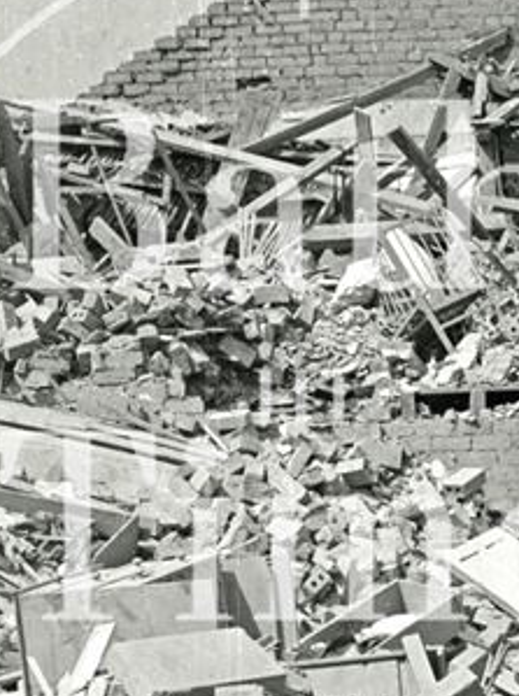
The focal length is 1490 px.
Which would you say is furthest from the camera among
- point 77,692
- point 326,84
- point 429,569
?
point 326,84

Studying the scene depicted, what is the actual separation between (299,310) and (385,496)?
1973 mm

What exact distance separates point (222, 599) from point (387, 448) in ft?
8.76

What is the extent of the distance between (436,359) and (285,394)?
123 cm

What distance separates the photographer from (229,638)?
705 cm

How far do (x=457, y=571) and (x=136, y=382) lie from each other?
3057 millimetres

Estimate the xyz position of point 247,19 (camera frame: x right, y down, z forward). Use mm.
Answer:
(-117, -3377, 15488)

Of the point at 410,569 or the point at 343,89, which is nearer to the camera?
the point at 410,569

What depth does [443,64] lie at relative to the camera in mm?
14280

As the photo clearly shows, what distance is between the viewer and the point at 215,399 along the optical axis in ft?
35.8

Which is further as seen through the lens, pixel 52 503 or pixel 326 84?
pixel 326 84

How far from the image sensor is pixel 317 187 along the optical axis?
522 inches

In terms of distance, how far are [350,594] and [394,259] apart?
3.96 metres

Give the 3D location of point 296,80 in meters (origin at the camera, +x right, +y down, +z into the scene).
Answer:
(0.39, -2.75, 15.42)

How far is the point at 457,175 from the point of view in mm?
13226

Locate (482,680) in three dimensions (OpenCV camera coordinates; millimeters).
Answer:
(1150, 1713, 7555)

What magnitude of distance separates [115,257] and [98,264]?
36 centimetres

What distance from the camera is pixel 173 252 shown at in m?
12.5

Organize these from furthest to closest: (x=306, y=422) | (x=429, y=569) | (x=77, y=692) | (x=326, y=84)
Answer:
(x=326, y=84) → (x=306, y=422) → (x=429, y=569) → (x=77, y=692)

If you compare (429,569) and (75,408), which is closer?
(429,569)

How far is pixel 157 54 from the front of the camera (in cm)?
1537

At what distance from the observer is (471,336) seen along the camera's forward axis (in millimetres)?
11015

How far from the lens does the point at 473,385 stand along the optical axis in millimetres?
10531
